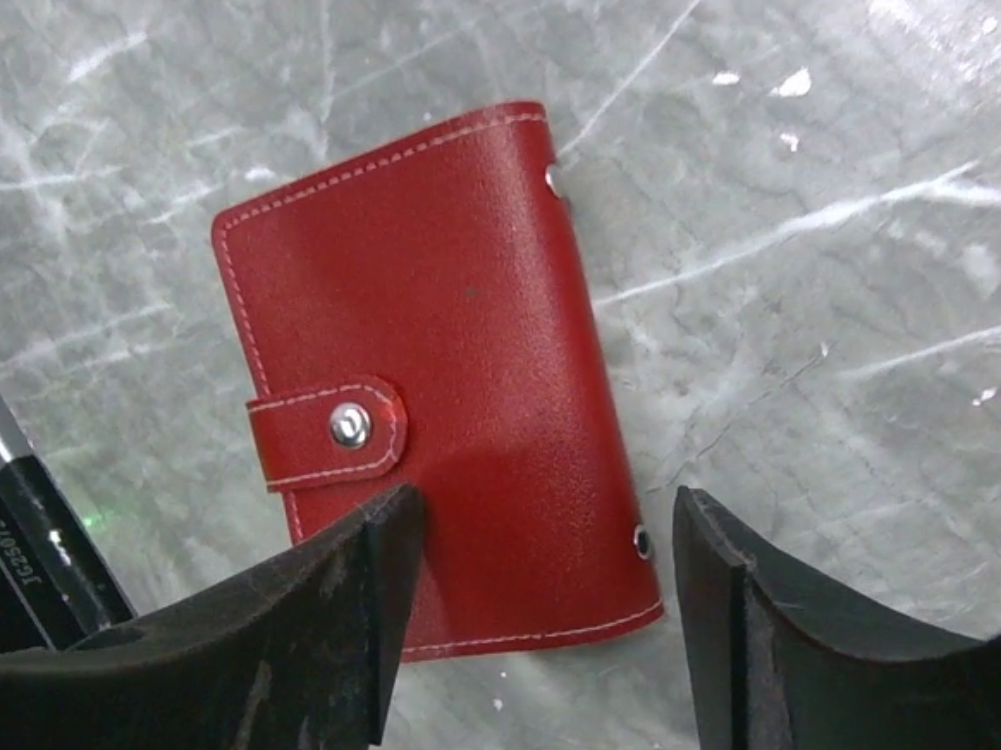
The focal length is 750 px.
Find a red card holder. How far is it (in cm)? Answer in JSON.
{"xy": [406, 282], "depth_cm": 15.1}
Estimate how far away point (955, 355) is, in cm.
13.7
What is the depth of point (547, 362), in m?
0.145
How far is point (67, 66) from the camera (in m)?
0.191
